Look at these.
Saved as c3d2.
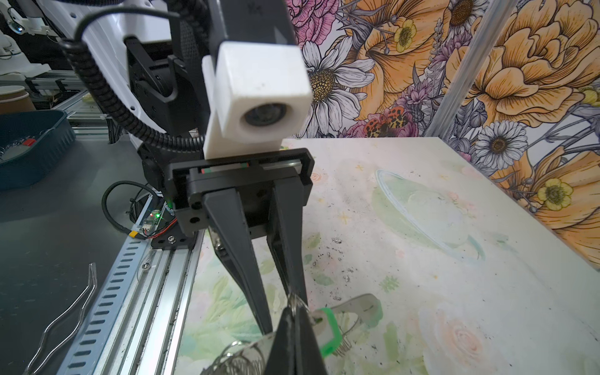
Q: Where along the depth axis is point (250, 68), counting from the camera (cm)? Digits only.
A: 7.0
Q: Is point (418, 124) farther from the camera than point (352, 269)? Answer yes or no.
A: Yes.
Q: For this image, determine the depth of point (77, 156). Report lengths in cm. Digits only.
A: 52.5
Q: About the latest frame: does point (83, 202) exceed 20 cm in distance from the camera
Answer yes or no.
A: Yes.
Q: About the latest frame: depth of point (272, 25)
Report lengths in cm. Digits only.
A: 7.5
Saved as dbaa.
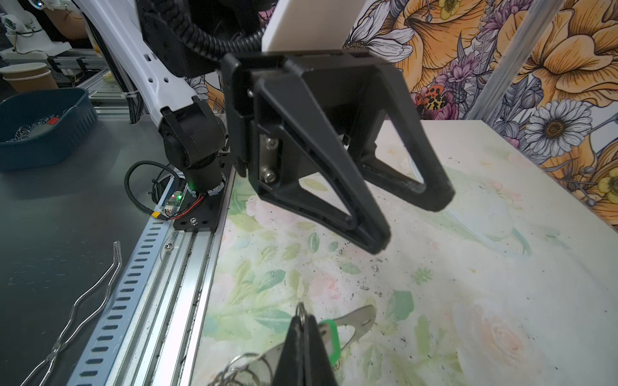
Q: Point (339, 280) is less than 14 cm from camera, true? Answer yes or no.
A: No.
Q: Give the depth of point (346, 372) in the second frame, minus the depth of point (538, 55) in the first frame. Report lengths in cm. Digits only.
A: -24.2
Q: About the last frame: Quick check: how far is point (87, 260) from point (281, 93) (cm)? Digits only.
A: 41.2
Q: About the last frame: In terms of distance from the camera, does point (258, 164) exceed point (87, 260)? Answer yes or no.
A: No.
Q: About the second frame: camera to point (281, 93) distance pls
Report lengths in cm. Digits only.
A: 9.2
